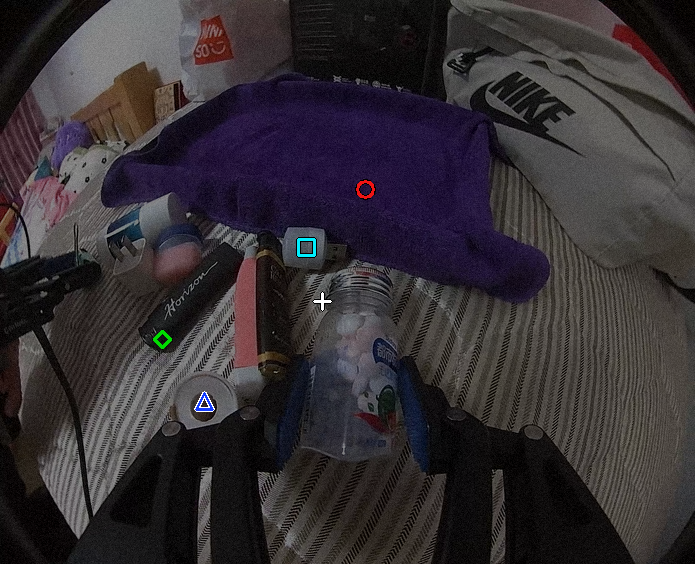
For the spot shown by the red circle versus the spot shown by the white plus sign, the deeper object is the spot shown by the red circle.
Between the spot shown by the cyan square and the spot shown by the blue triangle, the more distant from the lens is the spot shown by the cyan square.
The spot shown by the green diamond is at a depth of 4.8 in.
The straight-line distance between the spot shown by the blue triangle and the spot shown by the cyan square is 3.6 in.
